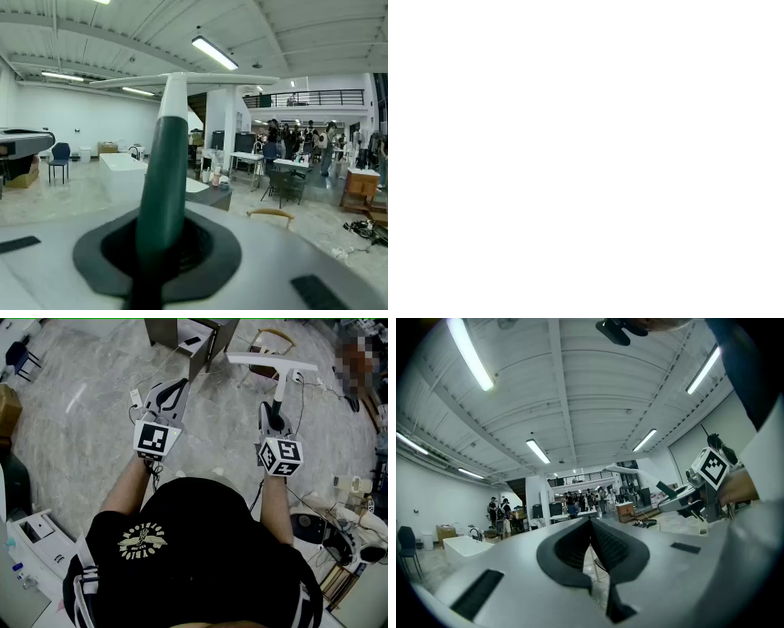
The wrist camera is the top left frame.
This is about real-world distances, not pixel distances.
Measure how far the point at column 255, row 208 and the point at column 258, row 211 are from each other.
around 5.3 feet
Measure how far the point at column 189, row 6 and the point at column 236, row 134 are from each other.
around 11.1 feet
Measure how far the point at column 213, row 89 and the point at column 45, row 53 are from each other.
around 15.9 feet
What is the depth value of the point at column 271, row 147?
around 12.3 feet
